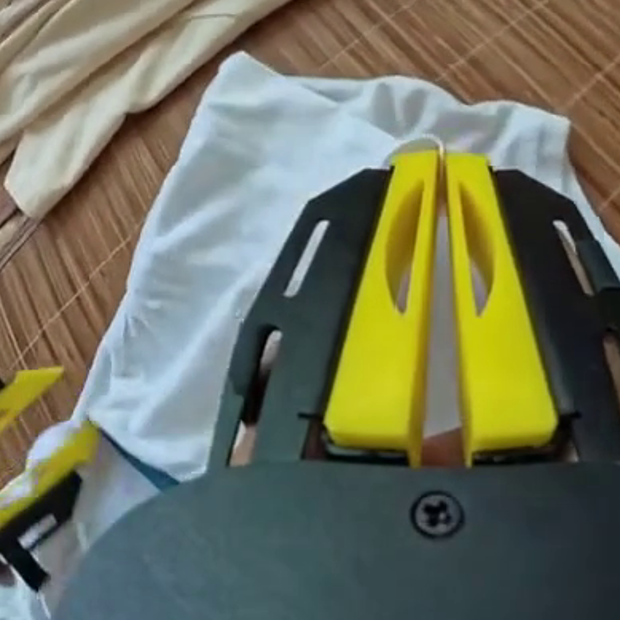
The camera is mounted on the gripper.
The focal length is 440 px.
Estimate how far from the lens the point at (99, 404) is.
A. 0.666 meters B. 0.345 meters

B

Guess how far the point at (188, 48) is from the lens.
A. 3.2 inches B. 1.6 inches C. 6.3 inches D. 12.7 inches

D

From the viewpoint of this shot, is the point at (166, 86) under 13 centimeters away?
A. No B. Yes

A

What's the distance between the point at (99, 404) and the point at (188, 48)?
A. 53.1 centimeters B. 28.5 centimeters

B

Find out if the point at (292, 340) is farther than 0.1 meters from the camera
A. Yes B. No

B

